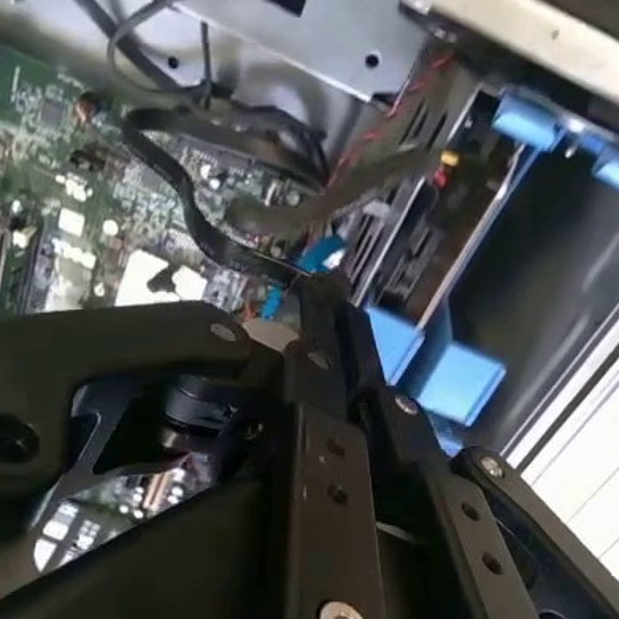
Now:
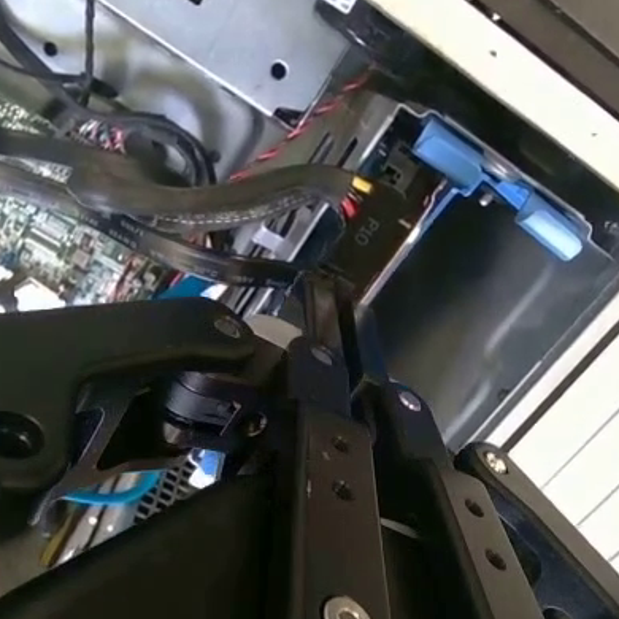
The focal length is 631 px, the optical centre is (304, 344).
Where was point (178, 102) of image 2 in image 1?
[286, 92]
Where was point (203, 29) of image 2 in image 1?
[305, 35]
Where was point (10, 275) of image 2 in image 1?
[166, 263]
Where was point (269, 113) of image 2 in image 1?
[366, 98]
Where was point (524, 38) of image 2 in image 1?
[583, 17]
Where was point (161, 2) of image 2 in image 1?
[268, 19]
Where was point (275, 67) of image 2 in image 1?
[369, 58]
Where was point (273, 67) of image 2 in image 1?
[368, 58]
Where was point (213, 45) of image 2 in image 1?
[315, 48]
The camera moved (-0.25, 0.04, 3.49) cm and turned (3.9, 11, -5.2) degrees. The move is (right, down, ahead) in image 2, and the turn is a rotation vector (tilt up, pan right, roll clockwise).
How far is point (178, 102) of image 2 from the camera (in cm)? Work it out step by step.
Same point in image 1: (286, 92)
Lens distortion: small
With the camera's turn undone = (286, 92) rotated by (-3.9, -11, 5.2) degrees = (186, 130)
Disparity in y = 130 − 102 = 28 px
Pixels from centre = 130 − 344 = -214 px
Depth = (focal length × move down − pixels from centre × move ahead) / disparity = (631 × 0.04 − (-214) × 3.49) / 28 = (25.24 − (-746.86)) / 28 = 772.1 / 28 = 27.6 cm
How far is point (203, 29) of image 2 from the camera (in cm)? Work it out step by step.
Same point in image 1: (305, 35)
Lens distortion: small
With the camera's turn undone = (305, 35) rotated by (-3.9, -11, 5.2) degrees = (210, 79)
Disparity in y = 79 − 29 = 50 px
Pixels from centre = 79 − 344 = -265 px
Depth = (focal length × move down − pixels from centre × move ahead) / disparity = (631 × 0.04 − (-265) × 3.49) / 50 = (25.24 − (-924.85)) / 50 = 950.09 / 50 = 19.0 cm
